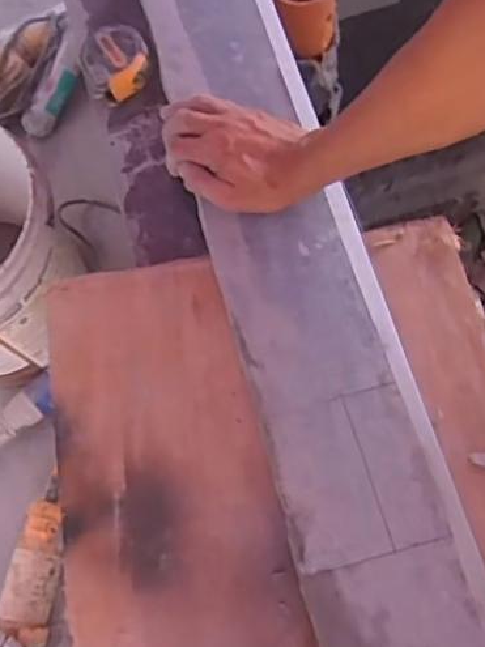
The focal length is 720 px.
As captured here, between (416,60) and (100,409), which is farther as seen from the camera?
(100,409)

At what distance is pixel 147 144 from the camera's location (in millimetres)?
758

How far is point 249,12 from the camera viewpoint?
771 millimetres

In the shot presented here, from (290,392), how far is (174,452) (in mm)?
113

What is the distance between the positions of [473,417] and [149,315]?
0.301 m

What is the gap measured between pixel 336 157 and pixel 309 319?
14.4 cm

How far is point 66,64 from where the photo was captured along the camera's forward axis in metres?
1.265

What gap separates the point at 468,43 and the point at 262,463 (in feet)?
1.186

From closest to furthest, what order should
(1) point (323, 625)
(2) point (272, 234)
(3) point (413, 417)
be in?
(1) point (323, 625), (3) point (413, 417), (2) point (272, 234)

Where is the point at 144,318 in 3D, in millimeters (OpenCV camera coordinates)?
(-89, -5, 667)

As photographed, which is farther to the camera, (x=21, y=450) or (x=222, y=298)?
(x=21, y=450)

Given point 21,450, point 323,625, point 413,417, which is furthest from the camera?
point 21,450

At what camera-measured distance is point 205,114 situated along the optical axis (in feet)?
2.207

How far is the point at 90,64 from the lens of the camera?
0.750 meters

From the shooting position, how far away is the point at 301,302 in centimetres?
64.5

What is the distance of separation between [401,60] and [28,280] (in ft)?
1.789

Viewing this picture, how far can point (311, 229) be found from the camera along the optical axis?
67.2cm

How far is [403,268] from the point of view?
66.7 cm

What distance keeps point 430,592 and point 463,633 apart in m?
0.035

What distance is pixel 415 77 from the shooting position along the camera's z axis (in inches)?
18.85

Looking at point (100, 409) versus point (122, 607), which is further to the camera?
point (100, 409)

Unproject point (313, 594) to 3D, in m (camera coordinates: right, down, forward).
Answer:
(0.054, 0.204, 0.552)

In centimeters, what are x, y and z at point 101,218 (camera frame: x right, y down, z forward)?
(-23.7, -17.7, 123.0)
